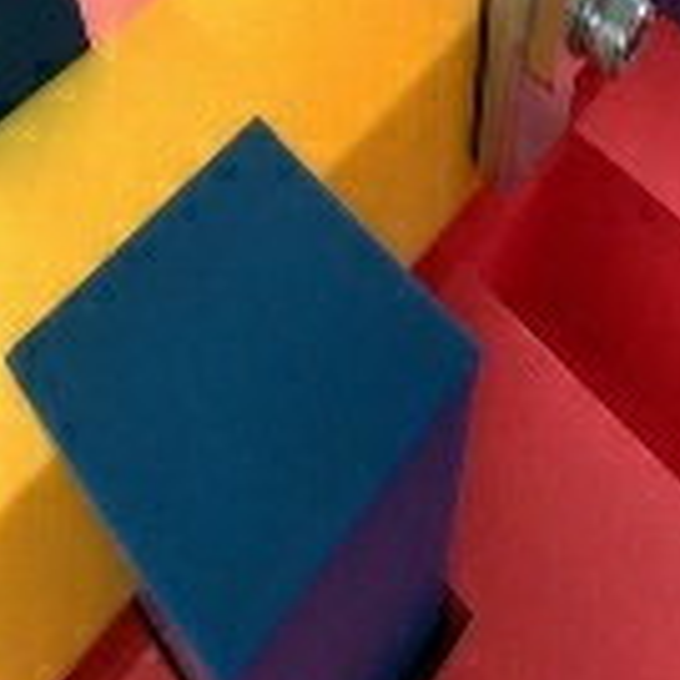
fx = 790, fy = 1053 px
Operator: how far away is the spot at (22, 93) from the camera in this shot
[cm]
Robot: 10 centimeters.
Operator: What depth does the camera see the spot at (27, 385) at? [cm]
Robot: 7 centimeters.
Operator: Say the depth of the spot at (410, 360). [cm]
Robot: 7 centimeters.
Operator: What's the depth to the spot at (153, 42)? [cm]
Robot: 11 centimeters.
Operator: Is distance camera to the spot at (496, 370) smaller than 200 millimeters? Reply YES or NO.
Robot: YES.
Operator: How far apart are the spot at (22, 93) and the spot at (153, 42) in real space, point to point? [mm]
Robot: 18 millimeters.
